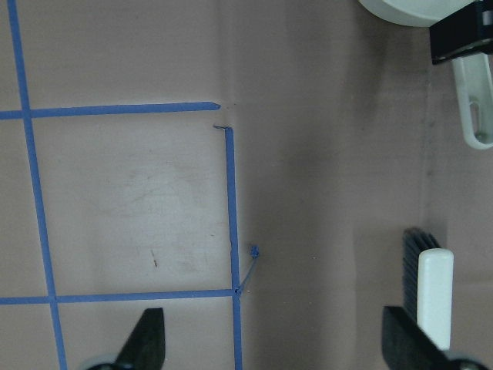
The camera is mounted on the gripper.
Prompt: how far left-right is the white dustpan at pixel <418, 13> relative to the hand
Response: right by 177mm

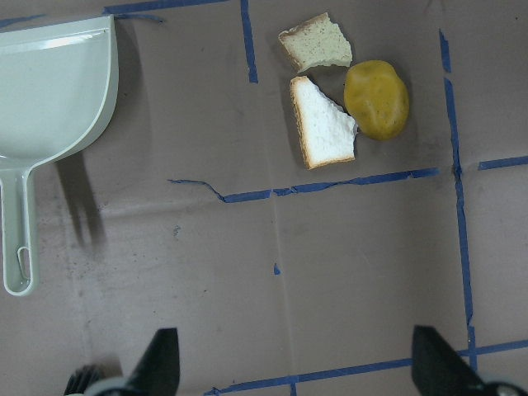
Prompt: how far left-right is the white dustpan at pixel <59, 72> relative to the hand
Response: left by 254mm

